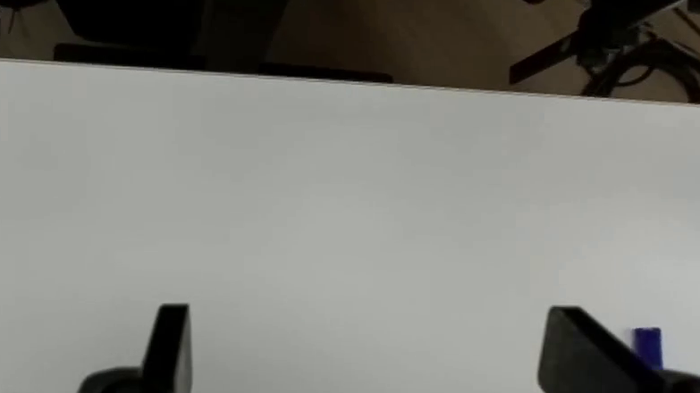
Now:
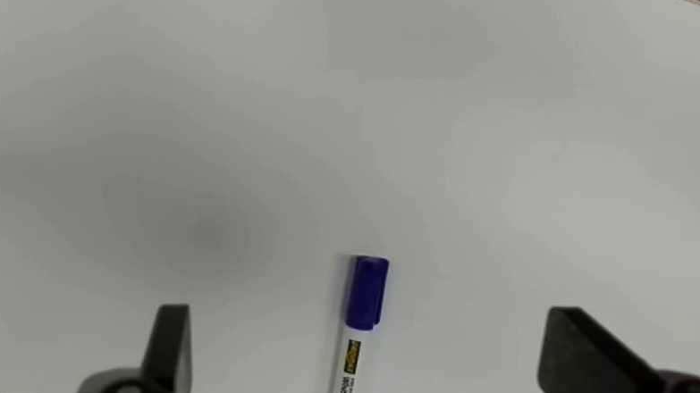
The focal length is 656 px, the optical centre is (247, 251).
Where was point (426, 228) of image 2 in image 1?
[680, 300]
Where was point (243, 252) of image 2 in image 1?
hidden
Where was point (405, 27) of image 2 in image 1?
[633, 172]
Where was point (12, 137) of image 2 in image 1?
[404, 286]
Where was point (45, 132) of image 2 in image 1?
[423, 280]
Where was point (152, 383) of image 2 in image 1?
on the gripper
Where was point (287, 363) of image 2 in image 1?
out of view
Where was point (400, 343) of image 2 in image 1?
hidden
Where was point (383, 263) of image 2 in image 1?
[658, 329]
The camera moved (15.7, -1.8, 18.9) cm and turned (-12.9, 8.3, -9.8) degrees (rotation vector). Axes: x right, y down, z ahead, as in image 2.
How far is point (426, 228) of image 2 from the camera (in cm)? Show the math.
In image 1: (680, 300)
Lens distortion: small
With the camera's turn undone = (680, 300) rotated by (12.9, -8.3, 9.8) degrees = (553, 214)
Disparity in x = 553 - 426 = 127 px
Pixels from centre = 553 - 247 = 306 px
Depth = (focal length * move right - pixels from centre * move ahead) / disparity = (656 * 15.7 - 306 * 18.9) / 127 = (10299.2 - 5783.4) / 127 = 4515.8 / 127 = 35.6 cm
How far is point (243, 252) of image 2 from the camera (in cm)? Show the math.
In image 1: hidden, so can't triangulate
Depth by eye: about 34.0 cm
